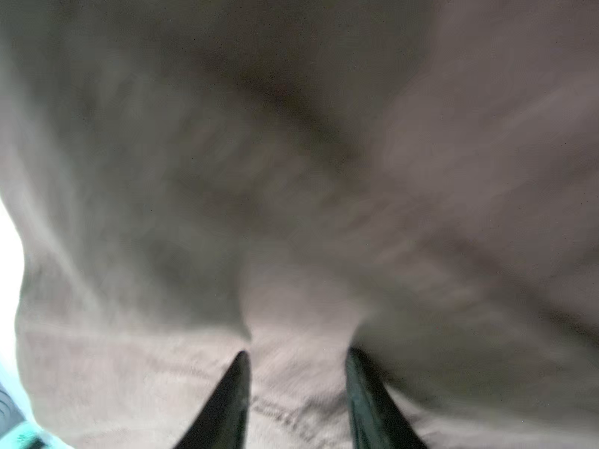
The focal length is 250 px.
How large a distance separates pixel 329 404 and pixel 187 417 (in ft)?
0.35

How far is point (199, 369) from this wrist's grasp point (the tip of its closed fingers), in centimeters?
5.7

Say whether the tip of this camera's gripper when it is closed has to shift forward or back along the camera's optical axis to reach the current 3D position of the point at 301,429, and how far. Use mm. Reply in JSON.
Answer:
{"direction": "forward", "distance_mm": 33}

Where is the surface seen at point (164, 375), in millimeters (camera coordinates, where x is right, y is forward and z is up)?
(-72, 134, -75)

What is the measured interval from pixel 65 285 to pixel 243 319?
0.299 feet

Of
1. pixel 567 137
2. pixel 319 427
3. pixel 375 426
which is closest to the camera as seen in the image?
pixel 567 137

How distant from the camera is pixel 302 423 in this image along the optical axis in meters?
0.12

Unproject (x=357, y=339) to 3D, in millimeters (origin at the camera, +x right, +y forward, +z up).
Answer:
(20, 86, -36)

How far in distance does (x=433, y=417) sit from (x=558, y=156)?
9.0cm

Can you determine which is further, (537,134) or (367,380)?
(367,380)

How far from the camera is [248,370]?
0.10 metres

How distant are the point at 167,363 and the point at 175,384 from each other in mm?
18

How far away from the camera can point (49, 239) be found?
106mm

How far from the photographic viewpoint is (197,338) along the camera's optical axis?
0.11 metres

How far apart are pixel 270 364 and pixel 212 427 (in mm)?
45

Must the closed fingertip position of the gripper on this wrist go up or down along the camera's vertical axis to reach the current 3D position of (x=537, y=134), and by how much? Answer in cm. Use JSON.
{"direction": "up", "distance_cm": 6.5}

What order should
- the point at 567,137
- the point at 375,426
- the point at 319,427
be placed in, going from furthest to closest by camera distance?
1. the point at 319,427
2. the point at 375,426
3. the point at 567,137

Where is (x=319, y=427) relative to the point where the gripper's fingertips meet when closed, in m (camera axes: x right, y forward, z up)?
(0.012, 0.026, -0.041)

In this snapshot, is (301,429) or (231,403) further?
(301,429)

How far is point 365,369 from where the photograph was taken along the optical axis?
0.08m

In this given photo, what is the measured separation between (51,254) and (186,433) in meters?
0.10

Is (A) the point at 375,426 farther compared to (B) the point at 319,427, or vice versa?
(B) the point at 319,427

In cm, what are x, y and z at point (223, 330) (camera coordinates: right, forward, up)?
(-3.1, 10.4, -4.1)

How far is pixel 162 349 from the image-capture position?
0.12 metres

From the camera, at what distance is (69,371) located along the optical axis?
0.488 feet

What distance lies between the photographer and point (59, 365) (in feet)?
0.48

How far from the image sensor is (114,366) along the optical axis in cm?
14.2
